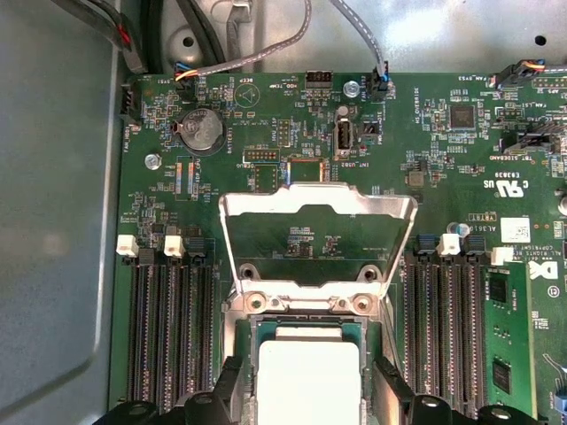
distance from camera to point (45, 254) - 12 centimetres
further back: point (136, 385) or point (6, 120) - point (136, 385)
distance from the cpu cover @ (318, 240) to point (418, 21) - 13 centimetres
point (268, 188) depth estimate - 17 centimetres
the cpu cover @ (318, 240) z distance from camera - 16 centimetres
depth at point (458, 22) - 18 centimetres
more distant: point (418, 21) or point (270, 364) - point (418, 21)
